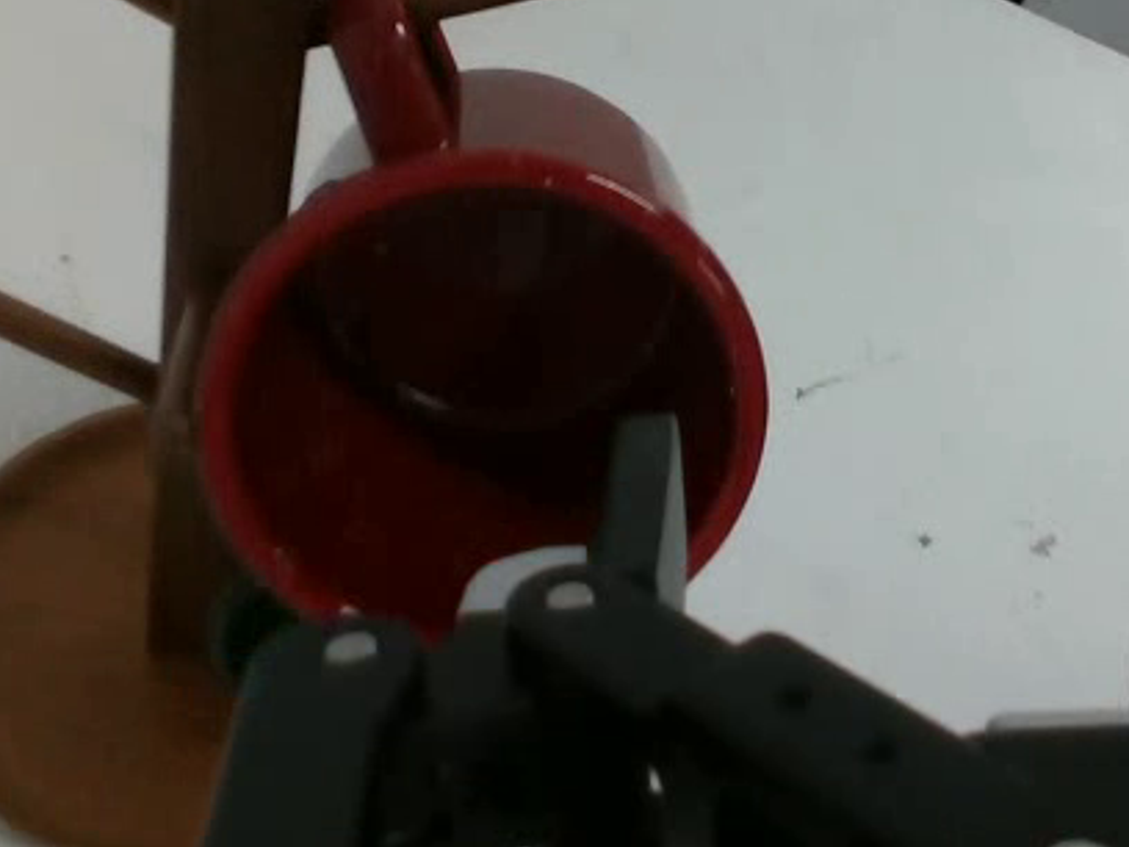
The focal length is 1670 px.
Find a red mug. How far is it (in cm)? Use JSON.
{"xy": [427, 358], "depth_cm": 35.6}
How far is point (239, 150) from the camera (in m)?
0.311
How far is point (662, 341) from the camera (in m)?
0.349
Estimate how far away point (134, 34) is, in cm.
61.2
